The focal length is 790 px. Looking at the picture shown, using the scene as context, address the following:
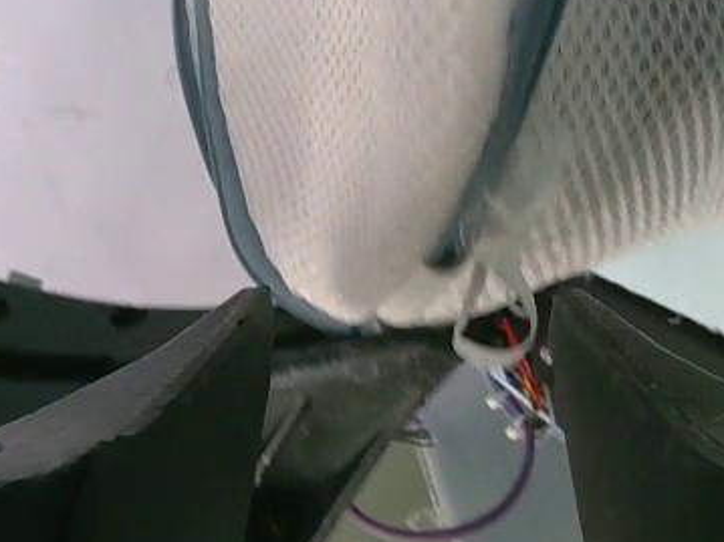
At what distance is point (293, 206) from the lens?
162 millimetres

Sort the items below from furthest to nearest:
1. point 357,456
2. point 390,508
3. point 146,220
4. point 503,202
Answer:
1. point 390,508
2. point 146,220
3. point 357,456
4. point 503,202

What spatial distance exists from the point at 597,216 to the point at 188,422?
8.6 centimetres

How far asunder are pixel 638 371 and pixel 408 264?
0.055 m

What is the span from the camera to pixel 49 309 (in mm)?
202

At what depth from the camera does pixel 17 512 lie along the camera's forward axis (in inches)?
2.20

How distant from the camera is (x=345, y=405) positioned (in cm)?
18.1

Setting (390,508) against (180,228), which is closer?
(180,228)

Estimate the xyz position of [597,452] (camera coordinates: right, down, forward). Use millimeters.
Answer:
(32, 24, 106)

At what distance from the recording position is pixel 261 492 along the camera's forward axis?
202mm

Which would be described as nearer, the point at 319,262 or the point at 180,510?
the point at 180,510

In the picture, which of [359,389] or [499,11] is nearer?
[499,11]

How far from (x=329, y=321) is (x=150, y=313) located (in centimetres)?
5.5

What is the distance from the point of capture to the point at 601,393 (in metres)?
0.103

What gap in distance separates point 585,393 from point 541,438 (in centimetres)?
42.5

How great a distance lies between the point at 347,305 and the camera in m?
0.161

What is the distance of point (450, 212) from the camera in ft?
0.442

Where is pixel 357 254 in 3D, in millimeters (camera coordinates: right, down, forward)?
(-1, -4, 151)

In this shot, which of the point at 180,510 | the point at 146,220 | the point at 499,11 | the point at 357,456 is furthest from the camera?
the point at 146,220

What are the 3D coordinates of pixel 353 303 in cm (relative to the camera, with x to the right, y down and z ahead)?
(-0.2, 0.6, 15.9)

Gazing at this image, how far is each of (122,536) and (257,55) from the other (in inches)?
4.19

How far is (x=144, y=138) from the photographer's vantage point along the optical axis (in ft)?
2.294

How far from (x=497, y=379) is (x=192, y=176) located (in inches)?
13.38
